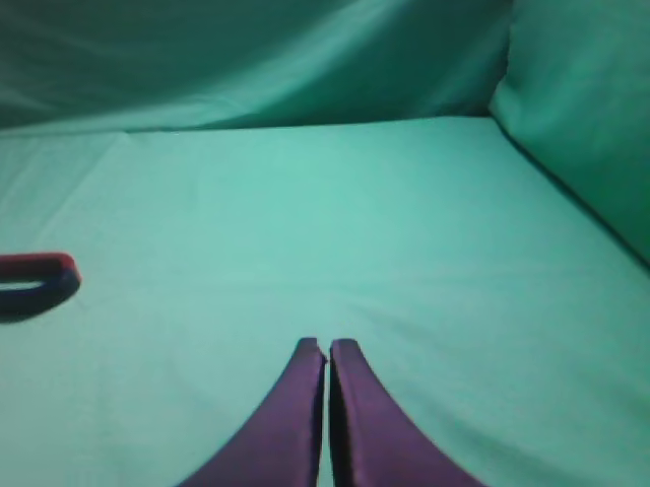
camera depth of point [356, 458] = 2.7 in.
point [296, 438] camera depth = 2.9 in.
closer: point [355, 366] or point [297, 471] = Point [297, 471].
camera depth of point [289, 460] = 2.7 in.
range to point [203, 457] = 10.4 in.
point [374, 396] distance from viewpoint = 3.5 in.
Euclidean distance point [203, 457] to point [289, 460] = 8.9 in.
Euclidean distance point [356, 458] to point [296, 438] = 0.4 in.
